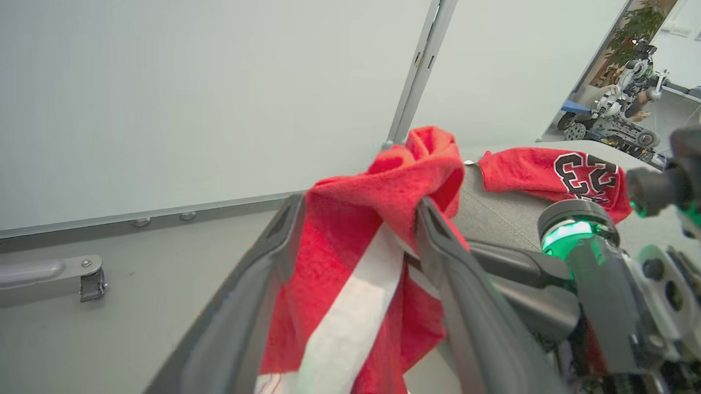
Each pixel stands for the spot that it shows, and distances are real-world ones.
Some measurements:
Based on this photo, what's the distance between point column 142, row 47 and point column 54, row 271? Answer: 418 millimetres
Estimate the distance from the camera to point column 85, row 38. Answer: 383 millimetres
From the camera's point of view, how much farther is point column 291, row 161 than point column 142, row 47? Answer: 292 millimetres
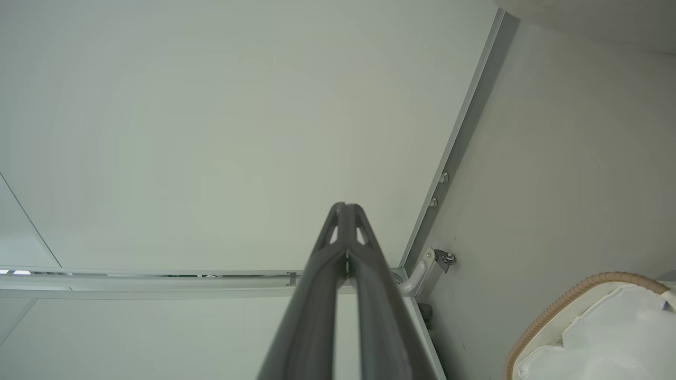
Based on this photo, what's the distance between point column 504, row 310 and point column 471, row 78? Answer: 560 millimetres
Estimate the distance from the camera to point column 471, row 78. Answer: 627 millimetres
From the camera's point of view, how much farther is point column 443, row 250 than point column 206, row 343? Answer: 173 millimetres
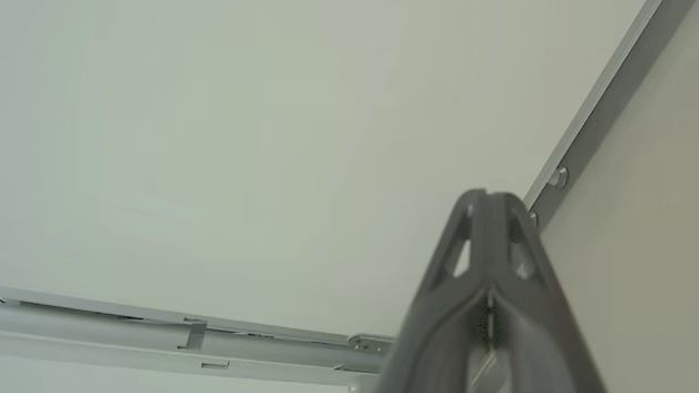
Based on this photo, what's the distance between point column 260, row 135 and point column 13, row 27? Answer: 275 millimetres
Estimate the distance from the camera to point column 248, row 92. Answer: 699 millimetres
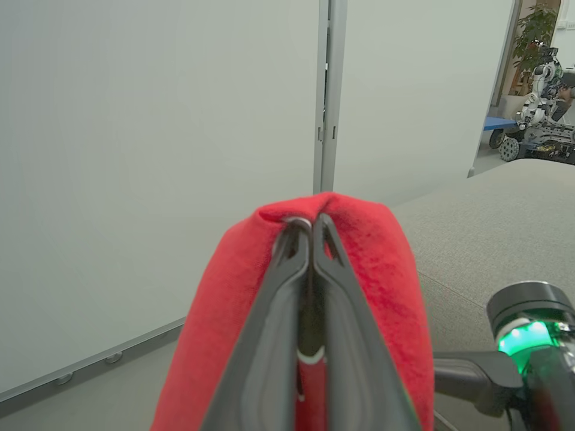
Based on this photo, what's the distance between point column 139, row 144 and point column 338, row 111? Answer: 495 millimetres
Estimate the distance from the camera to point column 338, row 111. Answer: 772 millimetres
